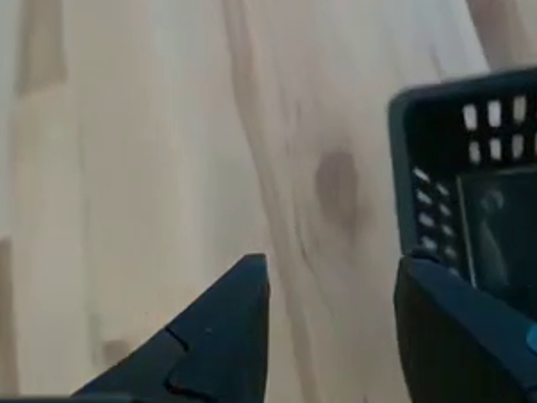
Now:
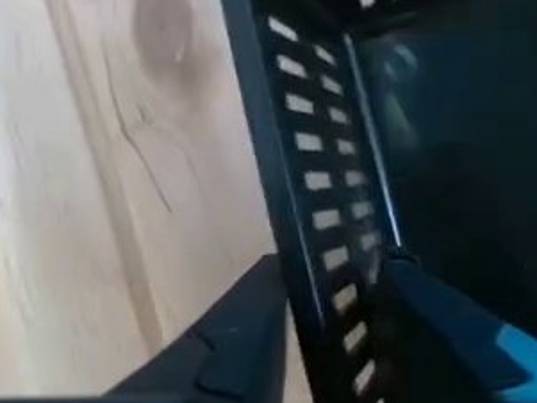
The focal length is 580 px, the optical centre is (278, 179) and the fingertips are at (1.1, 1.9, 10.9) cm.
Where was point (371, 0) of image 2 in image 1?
[479, 160]
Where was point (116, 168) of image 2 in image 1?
[295, 281]
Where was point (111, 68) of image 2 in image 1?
[297, 210]
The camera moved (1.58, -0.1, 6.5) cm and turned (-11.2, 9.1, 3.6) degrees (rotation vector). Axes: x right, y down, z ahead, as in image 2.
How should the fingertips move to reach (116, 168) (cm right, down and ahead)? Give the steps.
Match in image 1: (295, 281)
Lens distortion: small
With the camera's turn undone = (295, 281) rotated by (11.2, -9.1, -3.6) degrees = (205, 168)
Disparity in x = 205 - 116 = 89 px
Pixels from centre = 205 - 278 = -73 px
Depth = (focal length · move right - pixels from centre · move ahead) / disparity = (580 · 1.58 - (-73) · 6.5) / 89 = (916.4 - (-474.5)) / 89 = 1390.9 / 89 = 15.6 cm
Right of the camera = (x - centre x) · depth / focal length = (116 - 278) · 15.6 / 580 = -4.4 cm
Down from the camera = (y - centre y) · depth / focal length = (168 - 179) · 15.6 / 580 = -0.3 cm
Offset = (right, down, depth) - fingertips = (-4.4, -0.3, 15.6) - (1.1, 1.9, 10.9) = (-5.5, -2.2, 4.7) cm
Between the fingers? no
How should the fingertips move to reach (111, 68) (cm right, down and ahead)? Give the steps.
Match in image 1: (297, 210)
Lens distortion: small
With the camera's turn undone = (297, 210) rotated by (11.2, -9.1, -3.6) degrees = (202, 97)
Disparity in x = 202 - 111 = 91 px
Pixels from centre = 202 - 278 = -76 px
Depth = (focal length · move right - pixels from centre · move ahead) / disparity = (580 · 1.58 - (-76) · 6.5) / 91 = (916.4 - (-494)) / 91 = 1410.4 / 91 = 15.5 cm
Right of the camera = (x - centre x) · depth / focal length = (111 - 278) · 15.5 / 580 = -4.5 cm
Down from the camera = (y - centre y) · depth / focal length = (68 - 179) · 15.5 / 580 = -3.0 cm
Offset = (right, down, depth) - fingertips = (-4.5, -3.0, 15.5) - (1.1, 1.9, 10.9) = (-5.6, -4.9, 4.6) cm
Between the fingers? no
